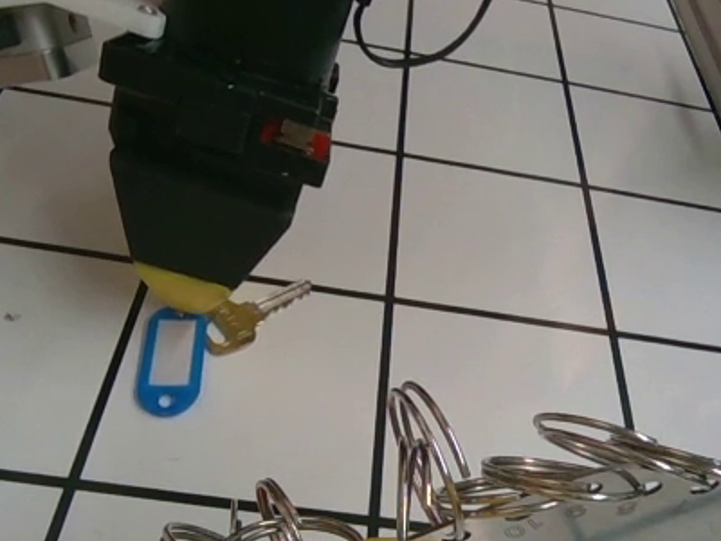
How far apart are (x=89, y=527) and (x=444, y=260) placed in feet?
0.598

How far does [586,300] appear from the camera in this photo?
0.321 m

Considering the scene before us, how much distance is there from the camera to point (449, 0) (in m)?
0.496

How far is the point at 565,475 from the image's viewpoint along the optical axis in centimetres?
10.5

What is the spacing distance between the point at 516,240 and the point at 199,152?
0.175 meters

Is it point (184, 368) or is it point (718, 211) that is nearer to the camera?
point (184, 368)

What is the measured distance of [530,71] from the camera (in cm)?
45.0

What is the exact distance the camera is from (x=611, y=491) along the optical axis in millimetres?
105

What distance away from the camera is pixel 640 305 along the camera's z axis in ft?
1.061

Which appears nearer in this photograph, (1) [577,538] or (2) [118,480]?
(1) [577,538]

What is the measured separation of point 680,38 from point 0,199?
45.3 cm

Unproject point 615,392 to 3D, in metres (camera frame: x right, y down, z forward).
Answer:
(0.106, 0.050, 0.288)

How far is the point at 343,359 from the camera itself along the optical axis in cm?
28.0

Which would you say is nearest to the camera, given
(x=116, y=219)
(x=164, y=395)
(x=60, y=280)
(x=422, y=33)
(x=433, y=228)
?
(x=164, y=395)

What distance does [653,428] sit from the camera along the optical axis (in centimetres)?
27.8

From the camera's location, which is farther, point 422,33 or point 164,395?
point 422,33

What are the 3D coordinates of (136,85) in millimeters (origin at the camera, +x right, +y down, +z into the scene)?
(-61, -51, 202)

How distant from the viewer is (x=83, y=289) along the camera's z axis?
287 mm

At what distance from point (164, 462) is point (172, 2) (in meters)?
0.145

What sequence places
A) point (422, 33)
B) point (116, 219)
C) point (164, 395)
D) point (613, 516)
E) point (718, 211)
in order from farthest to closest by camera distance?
point (422, 33) → point (718, 211) → point (116, 219) → point (164, 395) → point (613, 516)

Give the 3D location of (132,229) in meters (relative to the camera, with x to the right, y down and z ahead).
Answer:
(-0.075, -0.013, 0.239)

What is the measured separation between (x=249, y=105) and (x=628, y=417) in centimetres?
19.0

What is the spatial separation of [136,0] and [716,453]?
0.263 metres
